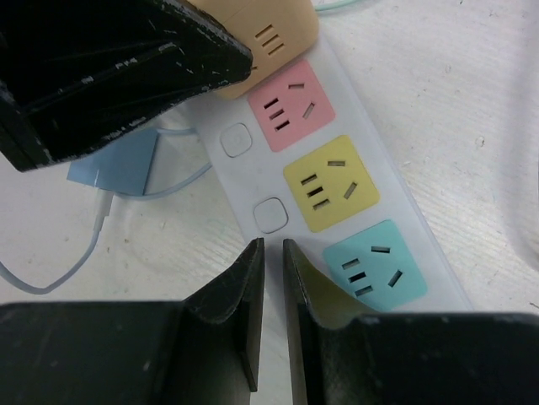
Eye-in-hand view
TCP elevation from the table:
4 cm
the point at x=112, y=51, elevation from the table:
11 cm
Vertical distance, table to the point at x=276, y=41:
6 cm
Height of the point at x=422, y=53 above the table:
0 cm
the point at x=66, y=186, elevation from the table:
0 cm
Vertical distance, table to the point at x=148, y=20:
11 cm
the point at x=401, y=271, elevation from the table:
4 cm
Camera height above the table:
18 cm
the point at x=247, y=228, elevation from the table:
3 cm
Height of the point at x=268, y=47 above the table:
6 cm
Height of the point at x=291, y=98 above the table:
4 cm
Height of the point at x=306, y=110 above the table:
4 cm
